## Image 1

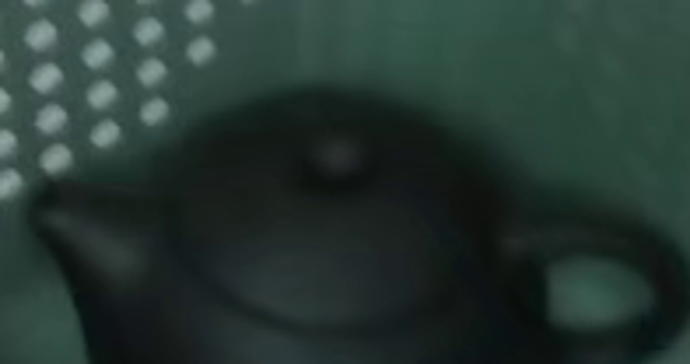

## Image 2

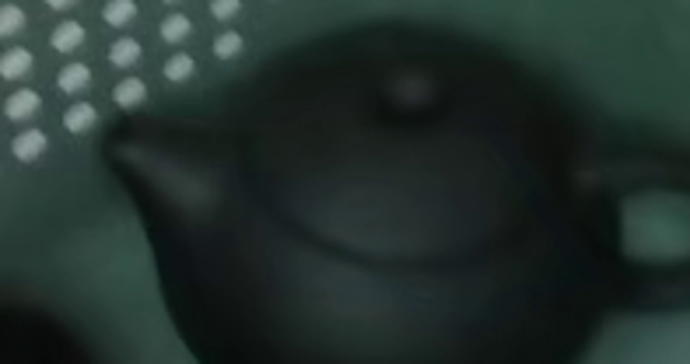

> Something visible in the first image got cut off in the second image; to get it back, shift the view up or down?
up
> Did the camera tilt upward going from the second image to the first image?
yes
